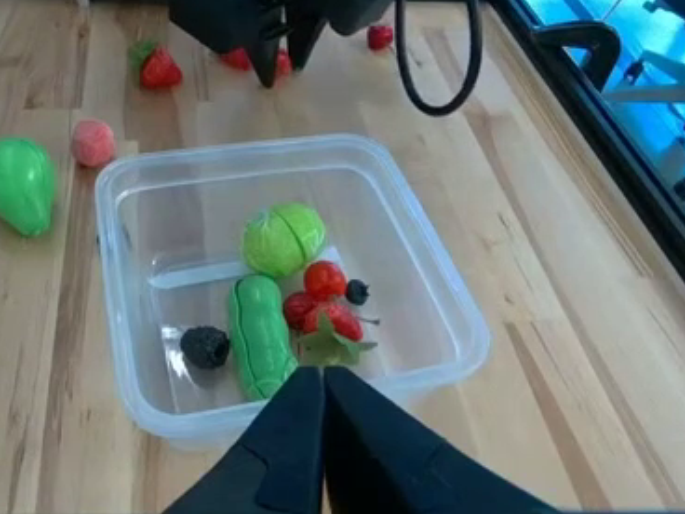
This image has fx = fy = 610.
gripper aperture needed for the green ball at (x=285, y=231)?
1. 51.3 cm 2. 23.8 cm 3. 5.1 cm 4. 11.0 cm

3.

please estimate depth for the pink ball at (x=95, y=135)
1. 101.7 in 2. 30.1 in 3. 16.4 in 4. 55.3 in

3.

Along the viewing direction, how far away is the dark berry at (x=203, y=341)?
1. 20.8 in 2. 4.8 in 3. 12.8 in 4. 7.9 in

3.

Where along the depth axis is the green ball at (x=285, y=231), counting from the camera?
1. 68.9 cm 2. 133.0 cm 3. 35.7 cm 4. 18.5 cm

3.

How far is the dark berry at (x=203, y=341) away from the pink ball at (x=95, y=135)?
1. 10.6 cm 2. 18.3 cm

2.

